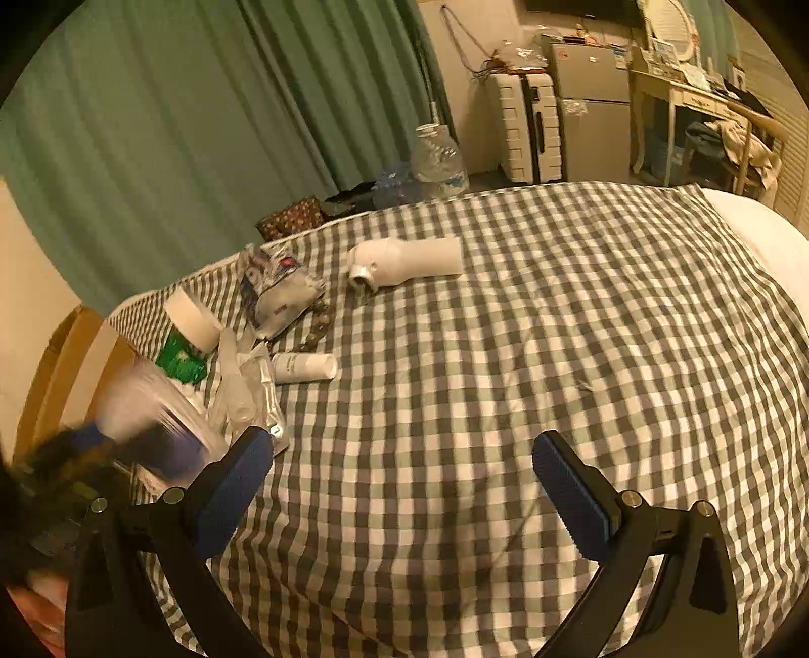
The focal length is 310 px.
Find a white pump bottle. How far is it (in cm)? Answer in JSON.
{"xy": [405, 263], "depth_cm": 25.4}
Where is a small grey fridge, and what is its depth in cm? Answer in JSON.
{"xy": [592, 109], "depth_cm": 92.8}
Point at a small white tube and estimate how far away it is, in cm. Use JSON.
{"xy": [304, 367], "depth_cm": 23.4}
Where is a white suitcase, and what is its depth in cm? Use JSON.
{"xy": [529, 127], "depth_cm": 108.9}
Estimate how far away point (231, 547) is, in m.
0.17
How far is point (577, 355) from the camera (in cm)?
18.7
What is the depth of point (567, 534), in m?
0.12
